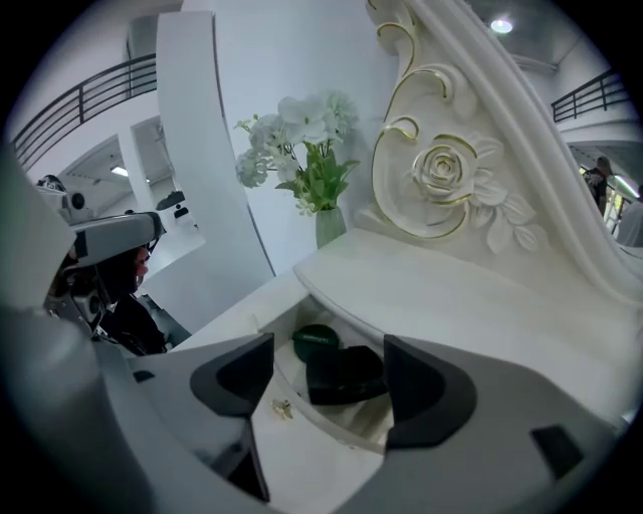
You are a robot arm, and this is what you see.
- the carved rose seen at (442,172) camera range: 104 millimeters
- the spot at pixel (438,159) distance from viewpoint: 102 millimeters
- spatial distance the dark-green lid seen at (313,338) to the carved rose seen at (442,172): 220 millimeters
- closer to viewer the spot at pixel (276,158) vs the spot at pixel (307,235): the spot at pixel (276,158)
